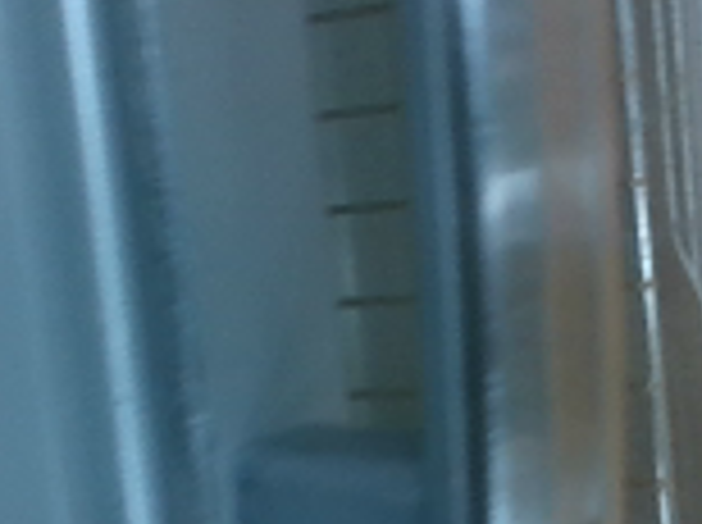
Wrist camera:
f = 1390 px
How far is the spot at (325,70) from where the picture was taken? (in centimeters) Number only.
16.9

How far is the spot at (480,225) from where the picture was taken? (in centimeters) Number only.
12.3

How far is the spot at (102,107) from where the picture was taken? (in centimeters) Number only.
15.5

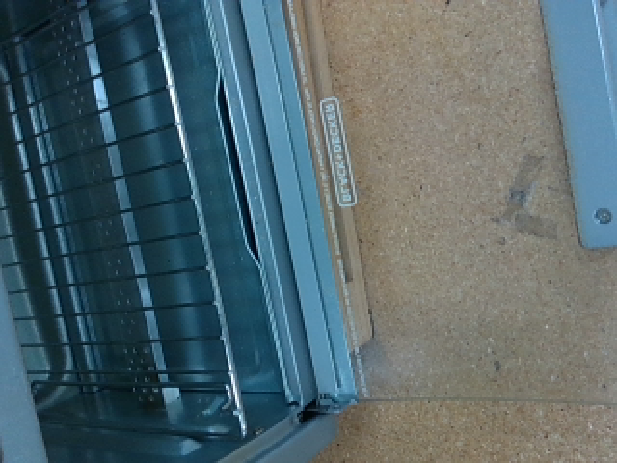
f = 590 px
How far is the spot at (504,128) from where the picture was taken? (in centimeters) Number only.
33.4

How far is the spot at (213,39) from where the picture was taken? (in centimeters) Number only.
32.3

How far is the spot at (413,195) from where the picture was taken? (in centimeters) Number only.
37.0

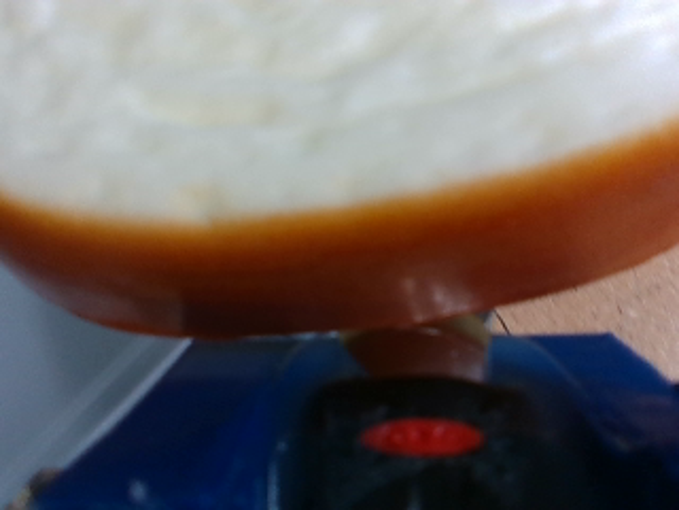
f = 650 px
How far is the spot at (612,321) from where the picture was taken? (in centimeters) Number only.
42.7

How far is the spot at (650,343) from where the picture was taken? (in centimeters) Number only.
42.1

